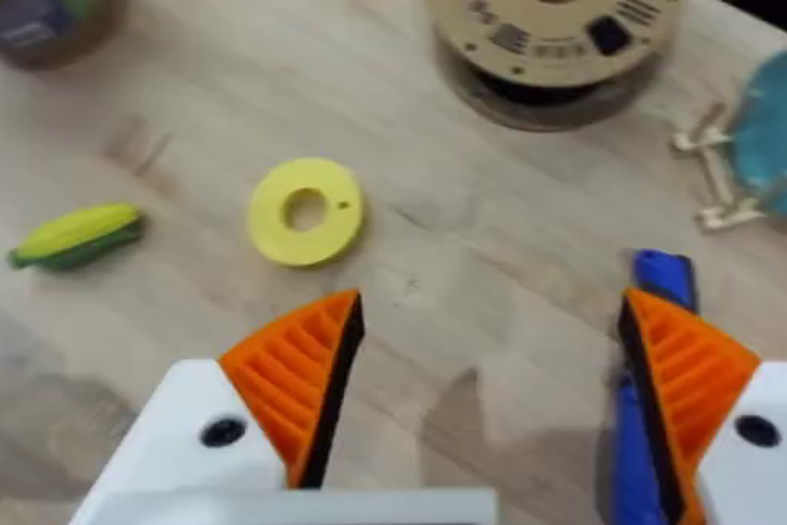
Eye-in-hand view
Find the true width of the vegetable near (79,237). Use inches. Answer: 1.6 inches or so.
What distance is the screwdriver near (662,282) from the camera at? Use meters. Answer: It's roughly 0.400 meters from the lens.
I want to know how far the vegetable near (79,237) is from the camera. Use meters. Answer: About 0.423 meters from the camera.
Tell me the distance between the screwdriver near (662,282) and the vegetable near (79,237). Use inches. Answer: Close to 16.9 inches.
